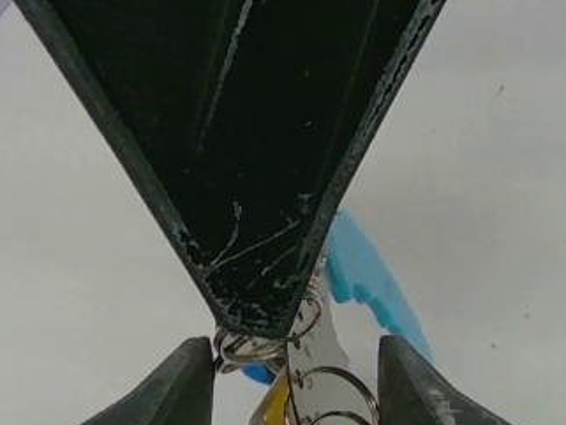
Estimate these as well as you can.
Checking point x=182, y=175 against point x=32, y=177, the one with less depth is point x=182, y=175.
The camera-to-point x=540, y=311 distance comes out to 12 inches.
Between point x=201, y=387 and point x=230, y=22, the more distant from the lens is point x=201, y=387.
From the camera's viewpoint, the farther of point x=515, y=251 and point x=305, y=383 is point x=515, y=251.
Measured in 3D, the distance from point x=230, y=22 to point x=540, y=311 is 10 inches.
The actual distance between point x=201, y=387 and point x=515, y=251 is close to 9 inches.
